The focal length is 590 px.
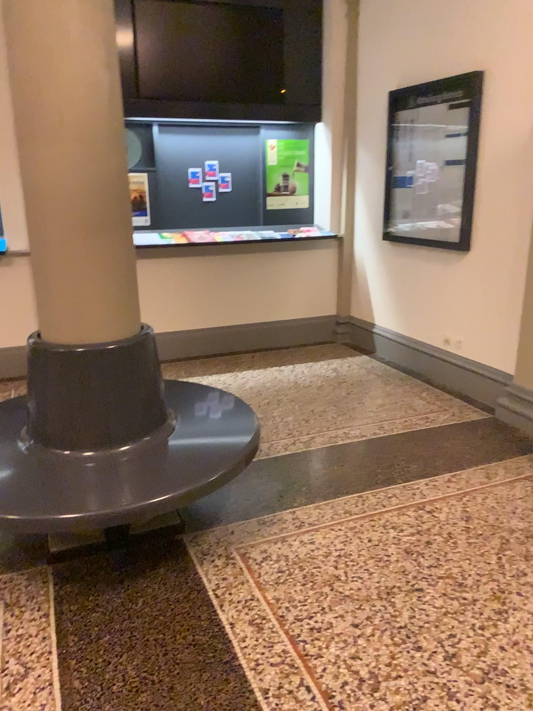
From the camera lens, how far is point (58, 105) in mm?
2045

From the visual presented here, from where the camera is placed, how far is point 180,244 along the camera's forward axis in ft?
16.0

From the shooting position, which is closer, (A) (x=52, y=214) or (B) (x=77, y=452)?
(A) (x=52, y=214)

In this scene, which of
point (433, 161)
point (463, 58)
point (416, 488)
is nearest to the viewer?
point (416, 488)

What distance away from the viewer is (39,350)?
7.48 ft

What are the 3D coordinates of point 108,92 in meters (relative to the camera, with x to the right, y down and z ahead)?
(-0.57, -0.93, 2.15)

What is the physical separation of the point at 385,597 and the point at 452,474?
106cm

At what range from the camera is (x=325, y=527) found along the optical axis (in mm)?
2580

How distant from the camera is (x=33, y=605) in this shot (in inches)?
83.5

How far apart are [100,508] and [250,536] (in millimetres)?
795

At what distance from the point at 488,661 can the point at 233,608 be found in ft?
2.79

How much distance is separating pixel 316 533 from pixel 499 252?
223 centimetres

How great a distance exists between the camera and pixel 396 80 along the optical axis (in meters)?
4.48

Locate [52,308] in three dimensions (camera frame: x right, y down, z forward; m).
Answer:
(-0.79, -0.15, 2.20)

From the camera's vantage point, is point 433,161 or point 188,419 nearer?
point 188,419

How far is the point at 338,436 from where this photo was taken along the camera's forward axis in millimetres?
3502

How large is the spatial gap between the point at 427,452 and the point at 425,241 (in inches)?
69.7

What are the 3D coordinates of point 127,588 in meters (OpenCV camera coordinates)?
(-0.51, 0.90, 2.19)

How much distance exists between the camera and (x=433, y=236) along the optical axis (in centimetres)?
426

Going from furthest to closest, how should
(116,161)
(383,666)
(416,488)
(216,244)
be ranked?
(216,244)
(416,488)
(116,161)
(383,666)

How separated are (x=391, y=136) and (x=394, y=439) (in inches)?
97.2

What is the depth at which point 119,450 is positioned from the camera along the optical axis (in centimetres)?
233

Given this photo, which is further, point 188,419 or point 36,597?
point 188,419
